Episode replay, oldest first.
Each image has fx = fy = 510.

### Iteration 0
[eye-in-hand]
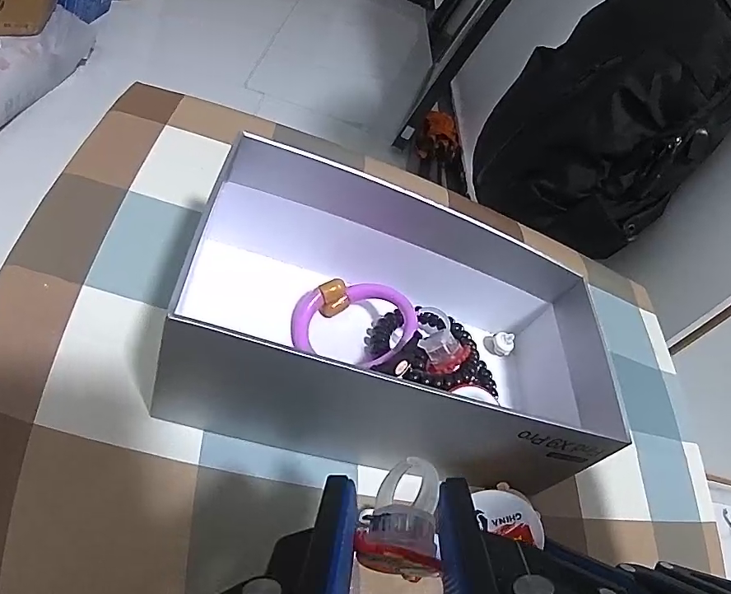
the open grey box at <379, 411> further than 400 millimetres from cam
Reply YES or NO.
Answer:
NO
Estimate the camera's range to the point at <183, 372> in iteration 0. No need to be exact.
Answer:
146 millimetres
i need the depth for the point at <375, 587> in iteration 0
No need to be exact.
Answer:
165 millimetres

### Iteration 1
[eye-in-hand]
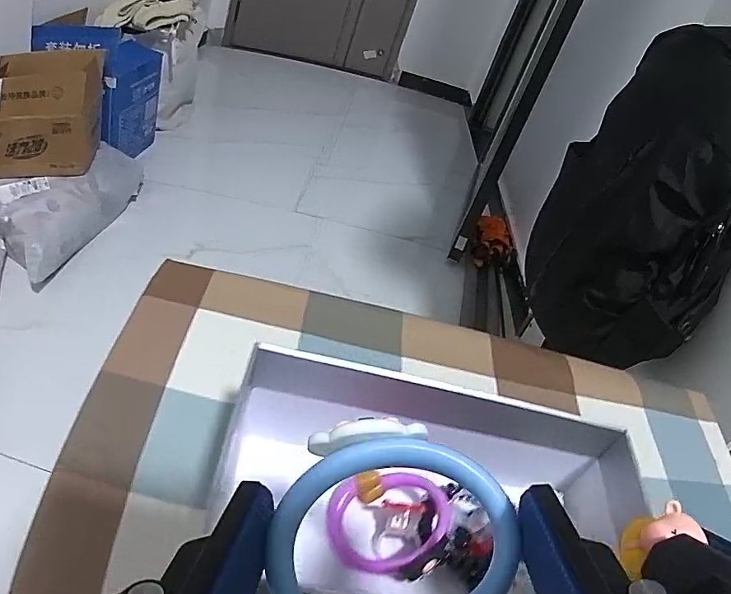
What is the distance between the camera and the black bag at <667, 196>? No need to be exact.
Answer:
429 millimetres
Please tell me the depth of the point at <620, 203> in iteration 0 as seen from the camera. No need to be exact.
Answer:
505 millimetres
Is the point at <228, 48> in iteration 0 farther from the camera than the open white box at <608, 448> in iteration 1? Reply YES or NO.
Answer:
YES
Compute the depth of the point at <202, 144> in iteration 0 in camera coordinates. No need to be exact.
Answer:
271 millimetres
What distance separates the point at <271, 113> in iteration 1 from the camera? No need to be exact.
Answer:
1637 millimetres
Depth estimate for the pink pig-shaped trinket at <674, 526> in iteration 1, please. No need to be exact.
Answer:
107 millimetres
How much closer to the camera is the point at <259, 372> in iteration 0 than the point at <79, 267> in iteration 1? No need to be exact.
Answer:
731 millimetres
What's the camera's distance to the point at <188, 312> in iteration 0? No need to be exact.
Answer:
202 millimetres
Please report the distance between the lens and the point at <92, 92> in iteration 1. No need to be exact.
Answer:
846 millimetres
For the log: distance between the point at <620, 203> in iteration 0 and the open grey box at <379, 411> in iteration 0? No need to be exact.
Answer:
463 millimetres
